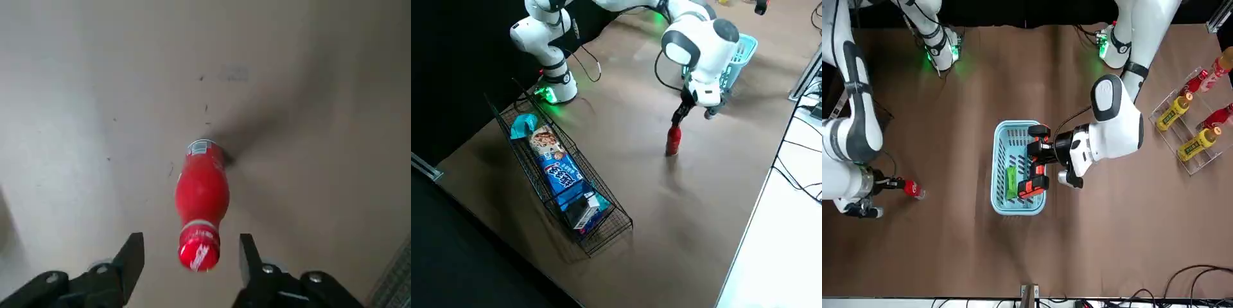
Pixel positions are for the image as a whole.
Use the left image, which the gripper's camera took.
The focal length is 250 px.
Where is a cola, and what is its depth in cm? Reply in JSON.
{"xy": [202, 193], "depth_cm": 19.4}
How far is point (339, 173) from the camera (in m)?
0.34
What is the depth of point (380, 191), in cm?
34.3
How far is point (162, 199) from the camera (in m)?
0.35
